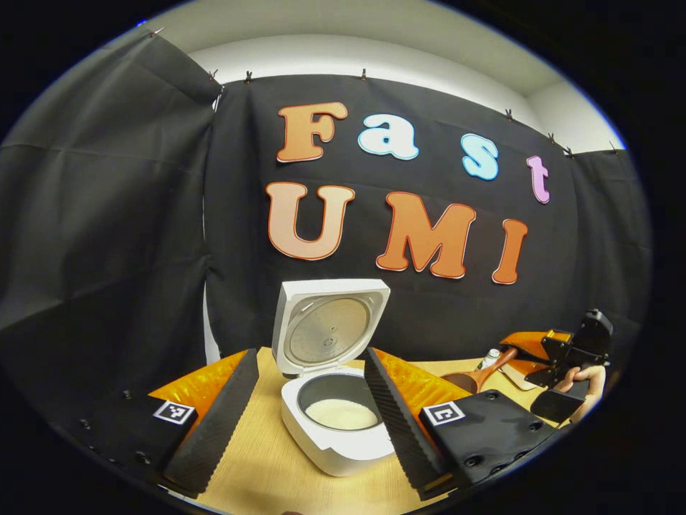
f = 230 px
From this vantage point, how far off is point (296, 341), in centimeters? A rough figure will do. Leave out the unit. 39
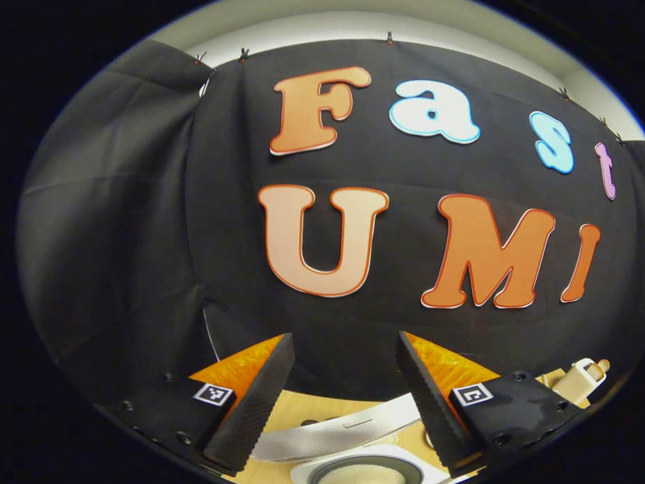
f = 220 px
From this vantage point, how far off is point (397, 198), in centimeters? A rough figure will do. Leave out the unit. 46
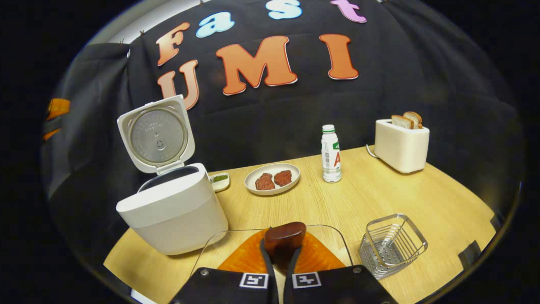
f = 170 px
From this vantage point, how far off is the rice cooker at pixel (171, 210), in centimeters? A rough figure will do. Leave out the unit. 24
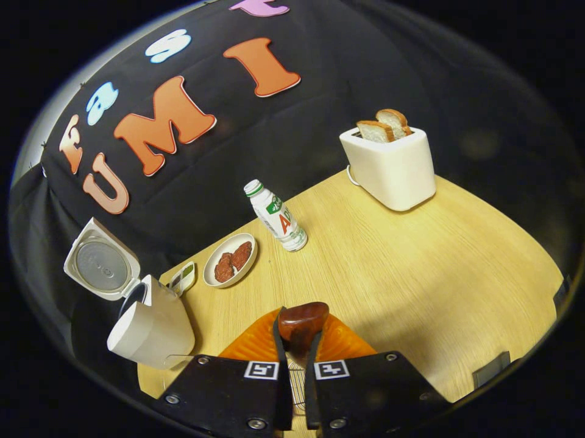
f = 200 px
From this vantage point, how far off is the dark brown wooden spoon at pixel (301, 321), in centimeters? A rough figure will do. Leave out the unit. 9
